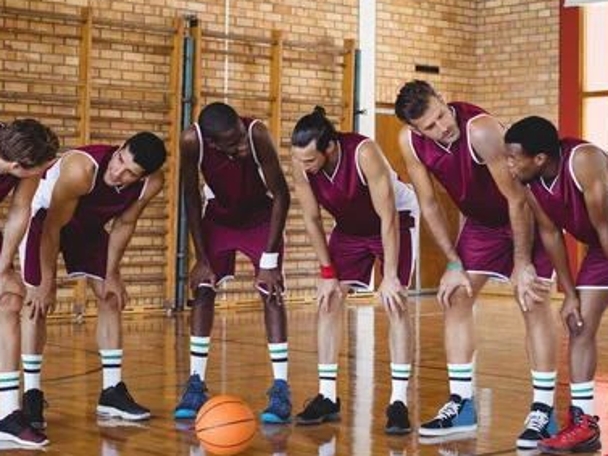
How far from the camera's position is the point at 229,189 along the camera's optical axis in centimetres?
534

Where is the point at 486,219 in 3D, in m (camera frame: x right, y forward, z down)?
(0.76, 5.03, -0.03)

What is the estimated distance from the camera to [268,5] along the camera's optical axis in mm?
11836

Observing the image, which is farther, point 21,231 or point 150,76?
point 150,76

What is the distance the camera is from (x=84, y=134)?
10.2 m

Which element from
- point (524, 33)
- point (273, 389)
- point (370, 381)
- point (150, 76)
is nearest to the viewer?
point (273, 389)

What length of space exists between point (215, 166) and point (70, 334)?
4.18 metres

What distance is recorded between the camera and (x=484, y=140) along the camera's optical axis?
15.7 feet

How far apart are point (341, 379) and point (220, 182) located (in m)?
1.88

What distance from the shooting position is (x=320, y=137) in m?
4.87

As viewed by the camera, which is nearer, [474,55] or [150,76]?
[150,76]

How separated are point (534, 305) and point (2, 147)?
2.18 metres

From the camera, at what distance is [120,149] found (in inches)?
199

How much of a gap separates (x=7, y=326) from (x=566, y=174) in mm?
2256

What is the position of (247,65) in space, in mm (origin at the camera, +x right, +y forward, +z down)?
(-555, 11674, -1602)

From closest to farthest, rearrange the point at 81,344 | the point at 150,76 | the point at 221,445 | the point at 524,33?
the point at 221,445 < the point at 81,344 < the point at 150,76 < the point at 524,33

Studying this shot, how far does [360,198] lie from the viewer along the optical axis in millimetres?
5113

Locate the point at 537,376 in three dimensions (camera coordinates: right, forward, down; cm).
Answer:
(96, 493, 61)

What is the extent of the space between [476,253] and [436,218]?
0.84ft

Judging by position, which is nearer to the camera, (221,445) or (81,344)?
(221,445)

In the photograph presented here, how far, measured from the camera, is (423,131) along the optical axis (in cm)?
475

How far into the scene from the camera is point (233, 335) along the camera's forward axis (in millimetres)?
9091

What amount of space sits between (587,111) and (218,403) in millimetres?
9231
